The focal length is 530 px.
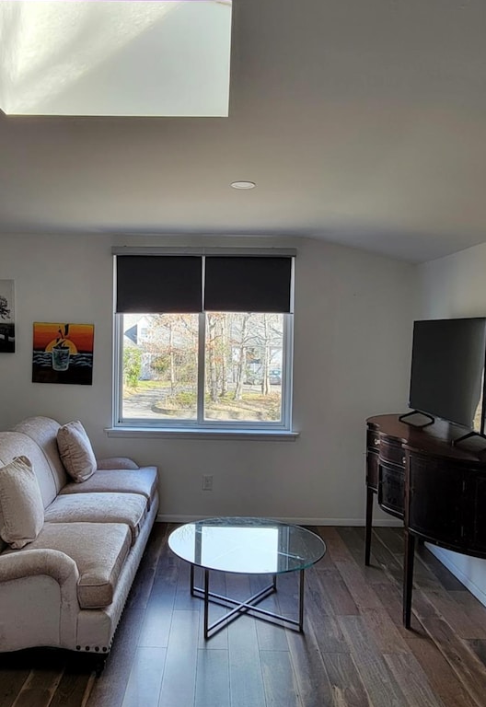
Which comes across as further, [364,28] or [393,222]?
[393,222]

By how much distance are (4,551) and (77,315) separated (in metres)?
2.09

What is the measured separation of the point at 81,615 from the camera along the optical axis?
2299mm

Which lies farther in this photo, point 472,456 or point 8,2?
point 472,456

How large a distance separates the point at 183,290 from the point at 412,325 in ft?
6.02

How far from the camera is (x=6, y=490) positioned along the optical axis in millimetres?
2540

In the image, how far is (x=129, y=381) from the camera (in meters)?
4.29

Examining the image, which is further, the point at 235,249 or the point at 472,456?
the point at 235,249

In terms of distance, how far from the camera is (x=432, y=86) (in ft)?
5.15

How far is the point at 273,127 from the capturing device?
198 cm

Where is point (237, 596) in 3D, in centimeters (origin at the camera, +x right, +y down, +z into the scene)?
(-3, 141, 303)

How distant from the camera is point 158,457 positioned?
13.7ft

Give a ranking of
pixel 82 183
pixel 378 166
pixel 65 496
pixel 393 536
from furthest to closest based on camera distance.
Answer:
pixel 393 536 → pixel 65 496 → pixel 82 183 → pixel 378 166

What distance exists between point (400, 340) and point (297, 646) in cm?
247

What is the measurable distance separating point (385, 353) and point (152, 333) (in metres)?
1.88

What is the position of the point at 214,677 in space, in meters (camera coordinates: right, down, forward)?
(-0.13, 1.45, 2.32)

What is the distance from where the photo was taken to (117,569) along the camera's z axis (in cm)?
252

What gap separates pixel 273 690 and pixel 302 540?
34.3 inches

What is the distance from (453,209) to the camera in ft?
8.88

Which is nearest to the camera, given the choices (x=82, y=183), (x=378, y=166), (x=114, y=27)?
(x=114, y=27)

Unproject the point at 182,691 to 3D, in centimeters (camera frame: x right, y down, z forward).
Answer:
(-26, 145, 222)

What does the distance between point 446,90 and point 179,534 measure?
98.8 inches

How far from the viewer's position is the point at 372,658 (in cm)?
246
